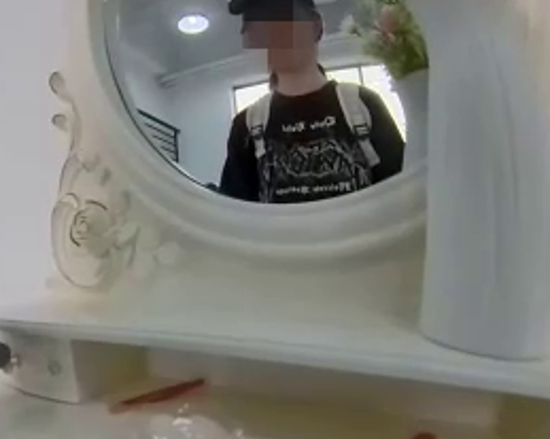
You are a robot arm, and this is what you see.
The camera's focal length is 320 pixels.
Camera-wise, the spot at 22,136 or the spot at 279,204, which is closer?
The spot at 279,204 is closest.
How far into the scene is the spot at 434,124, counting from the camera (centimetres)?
Somewhere near 21.8 cm.
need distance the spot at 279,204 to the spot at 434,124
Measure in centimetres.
They're about 13.5 cm apart.
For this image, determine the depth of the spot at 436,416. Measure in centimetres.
It's 25.3 cm away.
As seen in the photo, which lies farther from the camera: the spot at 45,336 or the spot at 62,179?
The more distant is the spot at 62,179.
